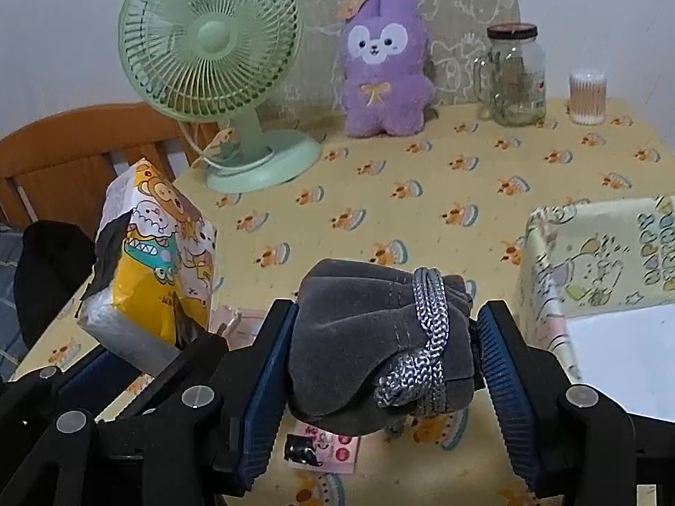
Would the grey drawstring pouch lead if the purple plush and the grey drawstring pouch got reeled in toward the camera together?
yes
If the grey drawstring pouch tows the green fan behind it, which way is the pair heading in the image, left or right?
right
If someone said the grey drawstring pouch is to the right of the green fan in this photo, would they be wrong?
no
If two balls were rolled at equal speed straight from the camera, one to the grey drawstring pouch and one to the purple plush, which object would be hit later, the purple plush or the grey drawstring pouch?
the purple plush
